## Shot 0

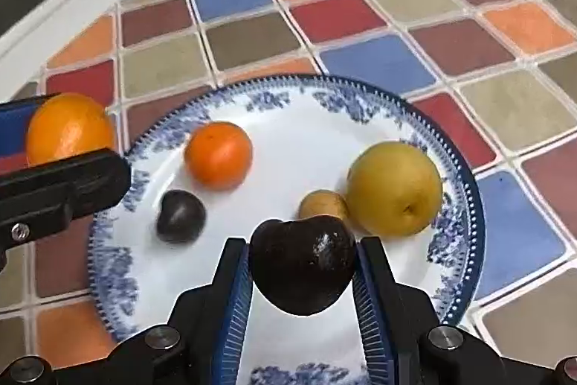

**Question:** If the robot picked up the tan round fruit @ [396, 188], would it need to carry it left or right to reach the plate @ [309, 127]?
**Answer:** Left.

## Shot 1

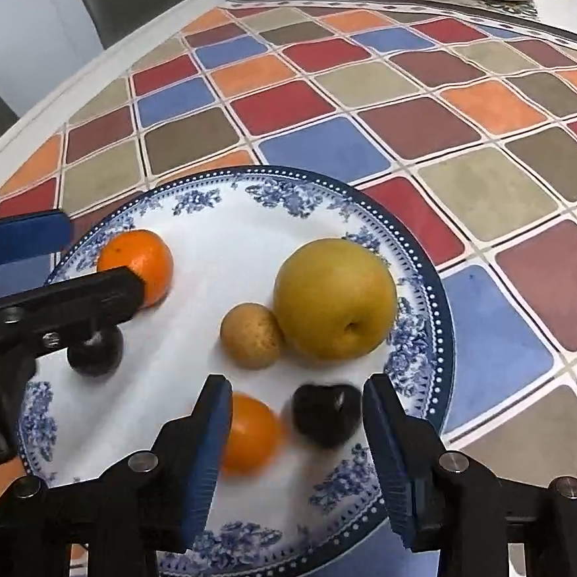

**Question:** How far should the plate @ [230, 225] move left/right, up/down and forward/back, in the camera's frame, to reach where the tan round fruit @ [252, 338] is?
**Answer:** Right 19mm, down 53mm, back 61mm.

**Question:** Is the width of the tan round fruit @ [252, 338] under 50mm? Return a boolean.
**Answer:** True

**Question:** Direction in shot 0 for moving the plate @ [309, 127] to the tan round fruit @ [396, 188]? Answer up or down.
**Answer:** Down.

